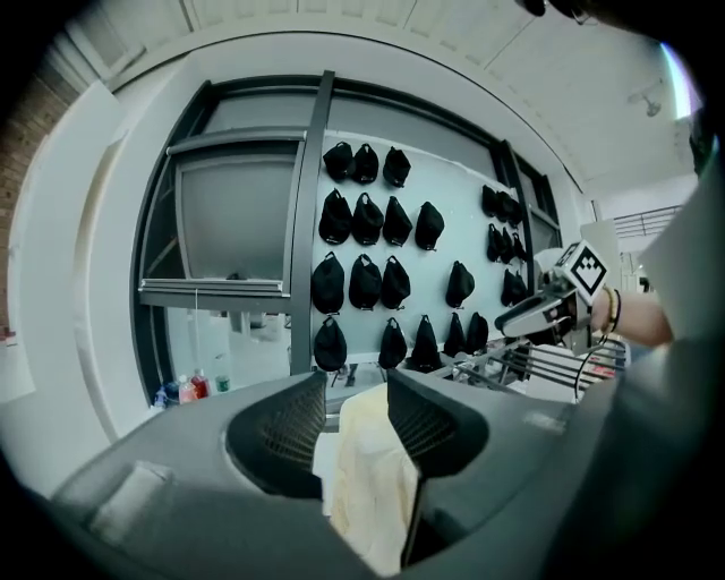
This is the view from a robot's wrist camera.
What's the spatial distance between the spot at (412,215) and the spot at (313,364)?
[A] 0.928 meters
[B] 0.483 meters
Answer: [A]
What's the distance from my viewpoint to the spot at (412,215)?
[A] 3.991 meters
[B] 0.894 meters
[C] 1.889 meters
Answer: [B]
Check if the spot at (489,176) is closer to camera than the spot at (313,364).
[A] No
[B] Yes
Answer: [A]
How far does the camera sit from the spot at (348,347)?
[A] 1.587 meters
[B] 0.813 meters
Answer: [B]
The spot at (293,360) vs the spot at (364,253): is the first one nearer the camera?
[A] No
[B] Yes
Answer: [B]
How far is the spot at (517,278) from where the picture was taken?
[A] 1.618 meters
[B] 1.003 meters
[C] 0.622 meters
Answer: [B]
